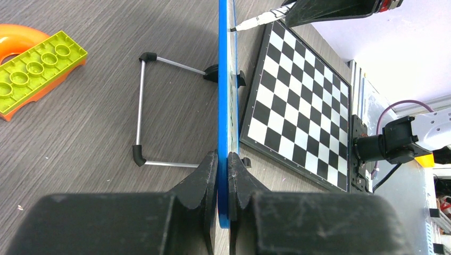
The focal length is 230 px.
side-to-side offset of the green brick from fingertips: left 6.9 inches
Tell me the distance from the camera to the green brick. ~8.6 inches
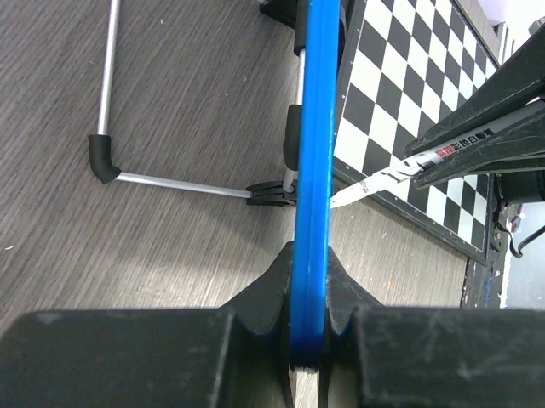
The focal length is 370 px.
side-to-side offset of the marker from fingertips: right 2.0 inches
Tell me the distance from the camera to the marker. ~7.3 inches
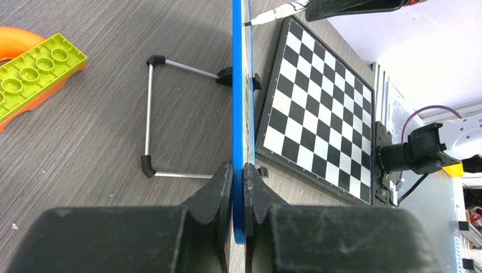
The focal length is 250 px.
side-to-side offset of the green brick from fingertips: left 7.2 inches
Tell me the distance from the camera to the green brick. ~8.5 inches
